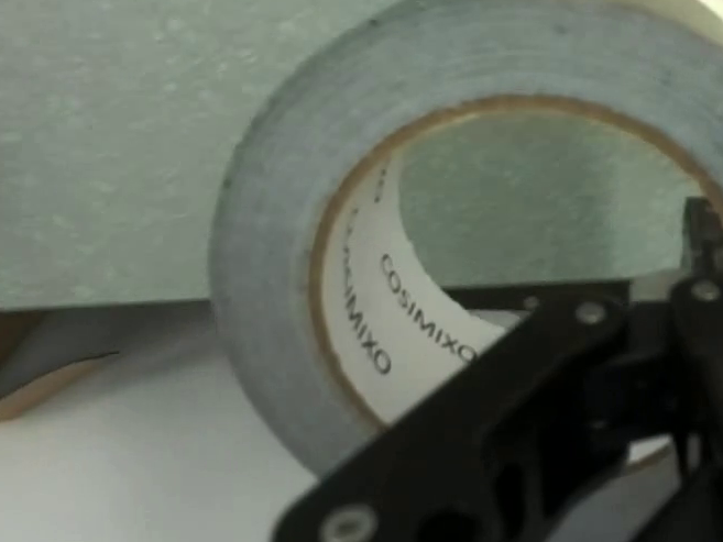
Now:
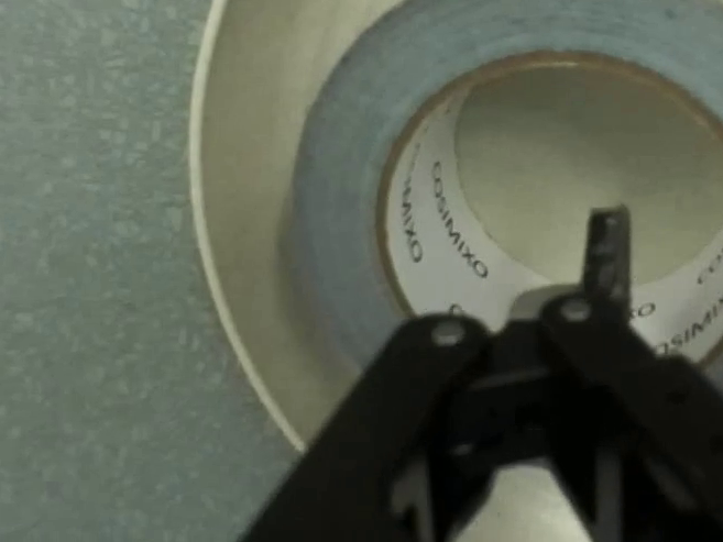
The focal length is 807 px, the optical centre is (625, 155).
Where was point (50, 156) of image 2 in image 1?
out of view
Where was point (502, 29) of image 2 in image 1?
moved
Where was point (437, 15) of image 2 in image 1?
moved
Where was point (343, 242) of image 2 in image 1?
moved
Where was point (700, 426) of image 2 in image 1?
on the gripper
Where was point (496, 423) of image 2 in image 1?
on the gripper
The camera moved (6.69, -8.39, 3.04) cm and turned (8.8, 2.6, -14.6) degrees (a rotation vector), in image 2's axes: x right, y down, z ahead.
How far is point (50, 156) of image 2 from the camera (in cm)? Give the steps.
Match in image 1: out of view, so can't triangulate
Depth by eye ≈ 23.6 cm
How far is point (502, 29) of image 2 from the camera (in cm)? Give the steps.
Match in image 1: it moved, so can't triangulate
Depth by eye ≈ 14.9 cm
